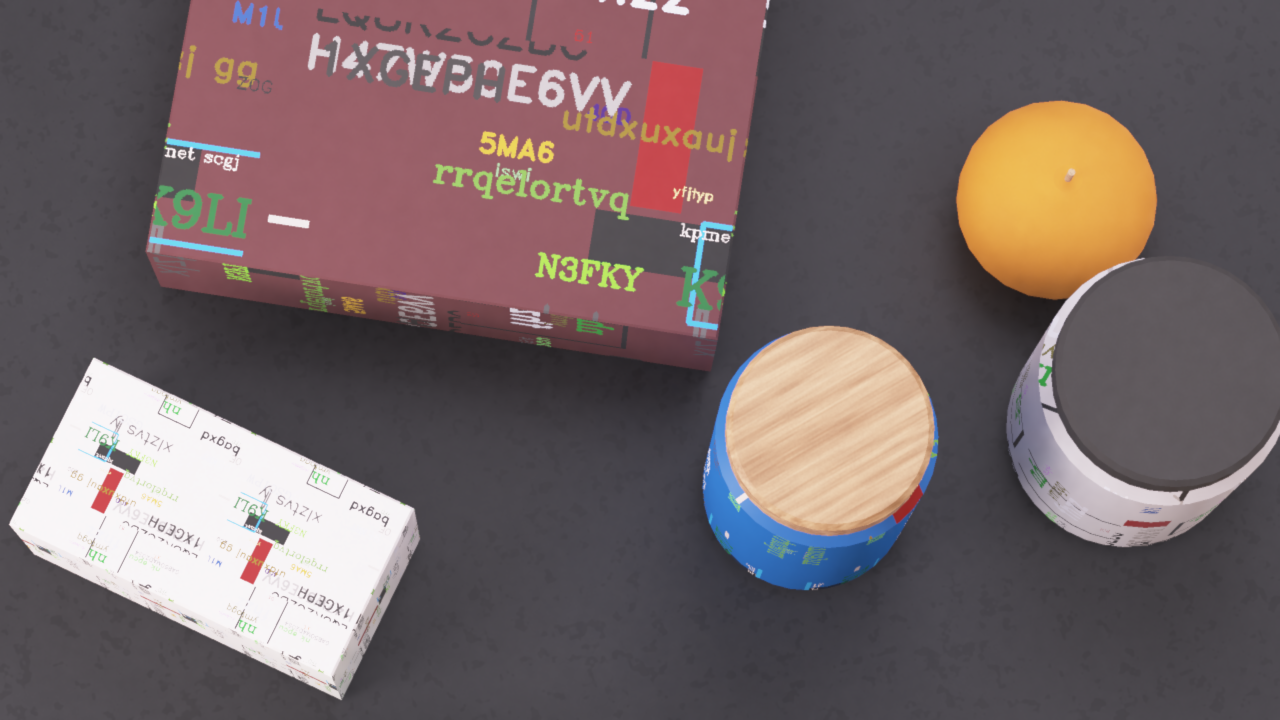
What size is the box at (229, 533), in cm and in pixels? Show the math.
True size ≈ 13.2 cm
Endpoints: (48, 447), (385, 608)
Apparent size = √((385 - 48)² + (608 - 447)²) = 373 px
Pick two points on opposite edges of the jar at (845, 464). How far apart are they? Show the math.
True size ≈ 7.4 cm
Endpoints: (713, 431), (927, 485)
Apparent size = √((927 - 713)² + (485 - 431)²) = 221 px
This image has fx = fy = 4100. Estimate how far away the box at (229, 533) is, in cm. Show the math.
Depth = focal length · true size / apparent size = 4100 · 13.2 / 373 = 145.1 cm
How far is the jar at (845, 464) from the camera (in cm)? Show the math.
Depth = focal length · true size / apparent size = 4100 · 7.4 / 221 = 137.3 cm
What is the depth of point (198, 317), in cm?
150.0
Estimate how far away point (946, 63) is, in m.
1.52
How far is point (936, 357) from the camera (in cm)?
150.4
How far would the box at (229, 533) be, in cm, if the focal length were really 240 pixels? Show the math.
Depth = focal length · true size / apparent size = 240 · 13.2 / 373 = 8.5 cm
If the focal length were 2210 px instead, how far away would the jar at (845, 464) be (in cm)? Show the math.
Depth = focal length · true size / apparent size = 2210 · 7.4 / 221 = 74.0 cm
